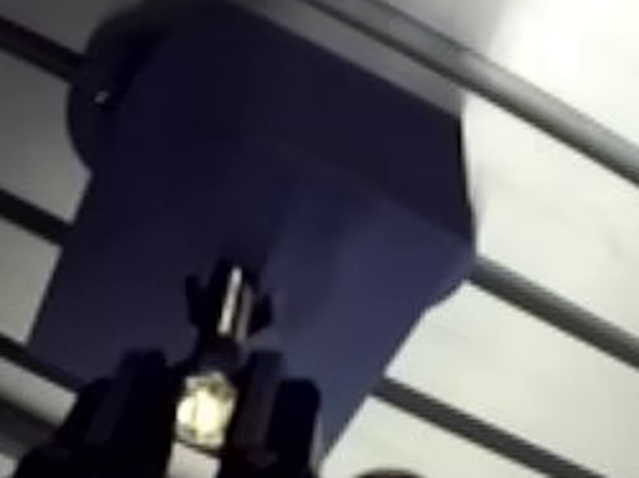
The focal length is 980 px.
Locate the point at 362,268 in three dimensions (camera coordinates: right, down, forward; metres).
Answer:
(0.009, 0.006, 0.199)

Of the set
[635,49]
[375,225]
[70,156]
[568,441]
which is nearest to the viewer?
[375,225]

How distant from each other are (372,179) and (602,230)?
9.7 cm

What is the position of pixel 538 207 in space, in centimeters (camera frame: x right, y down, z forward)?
(6.0, -0.9, 26.5)

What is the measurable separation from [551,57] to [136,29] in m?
0.108

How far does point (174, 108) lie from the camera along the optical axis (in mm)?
189

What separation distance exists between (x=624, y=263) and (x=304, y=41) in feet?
0.360

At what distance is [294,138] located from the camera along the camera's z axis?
0.638 feet

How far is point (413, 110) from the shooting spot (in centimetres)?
23.9

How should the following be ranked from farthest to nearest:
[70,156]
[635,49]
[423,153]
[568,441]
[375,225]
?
[568,441], [70,156], [635,49], [423,153], [375,225]

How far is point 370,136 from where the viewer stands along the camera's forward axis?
212 mm

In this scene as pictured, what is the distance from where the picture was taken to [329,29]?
0.248m

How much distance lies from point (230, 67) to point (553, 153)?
0.097m

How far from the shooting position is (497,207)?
0.266 m

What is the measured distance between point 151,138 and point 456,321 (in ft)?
0.415

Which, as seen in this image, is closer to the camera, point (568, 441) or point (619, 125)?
point (619, 125)

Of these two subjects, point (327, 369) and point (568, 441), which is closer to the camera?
point (327, 369)

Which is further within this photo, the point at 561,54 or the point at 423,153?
the point at 561,54

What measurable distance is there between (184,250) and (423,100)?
8.4 centimetres

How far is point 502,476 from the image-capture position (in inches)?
12.17

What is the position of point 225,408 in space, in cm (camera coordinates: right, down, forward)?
(-1.7, 3.1, 17.6)

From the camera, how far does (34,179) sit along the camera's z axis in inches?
10.89

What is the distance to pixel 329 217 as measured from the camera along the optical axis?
0.641ft
